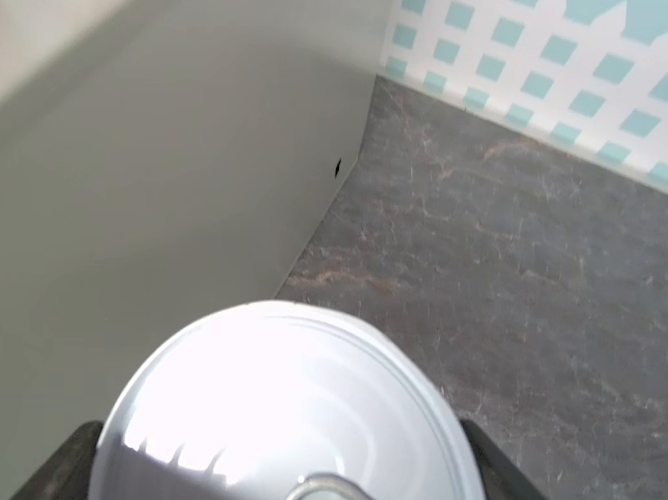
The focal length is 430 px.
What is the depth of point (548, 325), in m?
0.43
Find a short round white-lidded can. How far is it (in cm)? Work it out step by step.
Position in the image: (286, 479)
Edge pixels: (96, 454), (472, 454)
Apparent size = 472 − 96 = 376 px
Real size ≈ 7.1 cm
Depth = focal length × real size / apparent size = 430 × 7.1 / 376 = 8.1 cm
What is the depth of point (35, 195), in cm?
11.6
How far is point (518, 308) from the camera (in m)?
0.44
